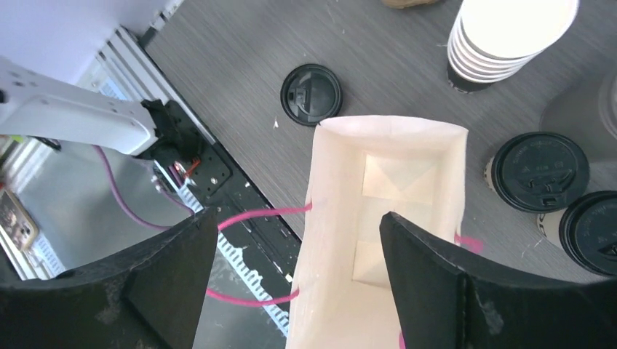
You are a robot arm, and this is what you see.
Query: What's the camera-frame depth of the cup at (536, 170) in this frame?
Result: 33.6 cm
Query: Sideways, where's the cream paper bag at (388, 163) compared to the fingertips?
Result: 13.6 cm to the right
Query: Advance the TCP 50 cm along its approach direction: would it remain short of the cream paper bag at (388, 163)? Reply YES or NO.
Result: NO
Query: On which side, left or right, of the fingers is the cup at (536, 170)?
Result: Right
